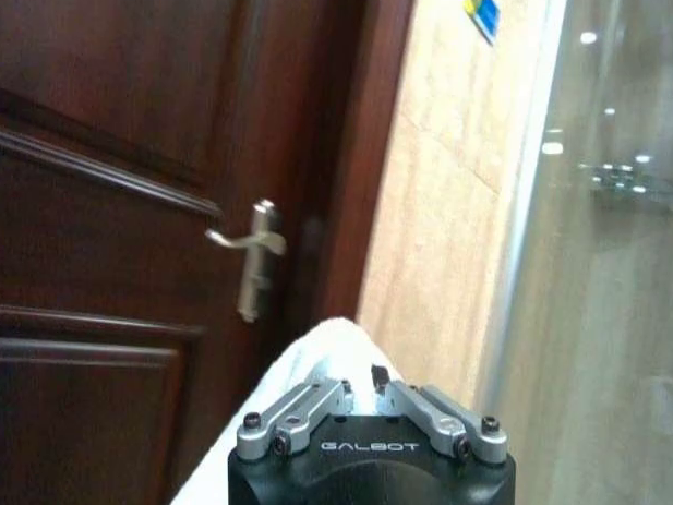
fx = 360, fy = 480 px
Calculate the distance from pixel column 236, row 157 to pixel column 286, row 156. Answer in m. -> approx 0.086 meters
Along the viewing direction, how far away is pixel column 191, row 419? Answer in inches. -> 21.0 inches.
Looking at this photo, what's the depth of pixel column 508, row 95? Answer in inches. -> 33.7 inches or so.
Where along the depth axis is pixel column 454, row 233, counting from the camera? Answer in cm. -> Roughly 76.0 centimeters.
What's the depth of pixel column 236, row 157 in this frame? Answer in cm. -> Pixel column 236, row 157 sits about 53.9 centimeters away.
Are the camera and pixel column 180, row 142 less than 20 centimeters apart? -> nope
